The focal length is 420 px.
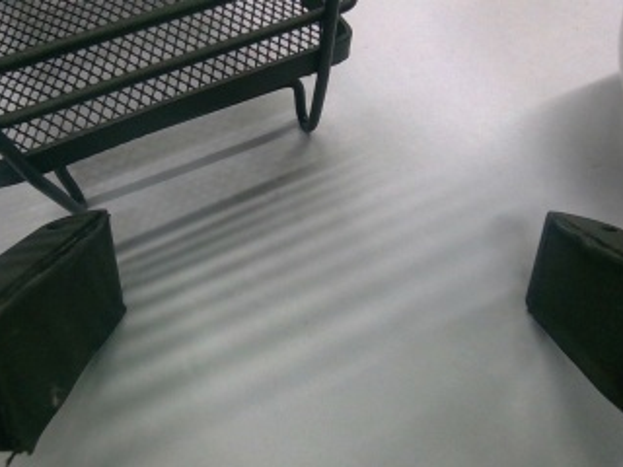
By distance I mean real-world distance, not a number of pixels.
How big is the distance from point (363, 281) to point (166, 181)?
0.191 ft

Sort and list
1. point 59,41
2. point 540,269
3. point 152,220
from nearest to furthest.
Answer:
1. point 59,41
2. point 540,269
3. point 152,220

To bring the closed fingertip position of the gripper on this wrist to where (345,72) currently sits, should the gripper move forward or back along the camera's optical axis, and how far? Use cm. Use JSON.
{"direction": "forward", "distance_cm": 2.0}

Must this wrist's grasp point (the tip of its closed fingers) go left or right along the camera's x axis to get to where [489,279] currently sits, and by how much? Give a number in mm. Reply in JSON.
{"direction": "right", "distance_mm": 37}

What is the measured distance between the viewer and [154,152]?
11.6 centimetres

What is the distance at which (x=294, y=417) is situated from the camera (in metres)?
0.089

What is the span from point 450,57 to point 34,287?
0.131 m

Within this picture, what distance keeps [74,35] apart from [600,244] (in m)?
0.092

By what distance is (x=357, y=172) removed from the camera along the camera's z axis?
0.116 m

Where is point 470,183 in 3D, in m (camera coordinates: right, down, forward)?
(0.043, -0.013, 0.116)

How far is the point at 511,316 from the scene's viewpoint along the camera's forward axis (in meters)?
0.101

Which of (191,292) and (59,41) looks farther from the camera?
(191,292)

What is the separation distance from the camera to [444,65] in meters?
0.135

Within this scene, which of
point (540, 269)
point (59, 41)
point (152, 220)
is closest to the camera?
point (59, 41)

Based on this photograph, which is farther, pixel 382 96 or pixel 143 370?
pixel 382 96

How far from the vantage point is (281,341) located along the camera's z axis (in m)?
0.095

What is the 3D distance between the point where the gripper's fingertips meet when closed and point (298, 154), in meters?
0.026

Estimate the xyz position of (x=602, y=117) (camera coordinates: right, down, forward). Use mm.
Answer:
(87, -35, 128)

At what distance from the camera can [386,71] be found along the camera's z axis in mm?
133

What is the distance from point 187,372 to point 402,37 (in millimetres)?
121

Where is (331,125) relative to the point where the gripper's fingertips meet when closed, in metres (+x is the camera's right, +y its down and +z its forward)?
(0.000, -0.033, 0.011)

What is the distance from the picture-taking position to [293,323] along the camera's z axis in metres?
0.097

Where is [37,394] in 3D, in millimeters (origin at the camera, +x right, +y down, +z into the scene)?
(-41, 24, 62)

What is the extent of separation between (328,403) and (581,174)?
9.3 cm

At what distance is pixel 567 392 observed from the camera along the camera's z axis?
0.094 metres

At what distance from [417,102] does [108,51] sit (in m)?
0.096

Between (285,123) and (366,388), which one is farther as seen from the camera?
(285,123)
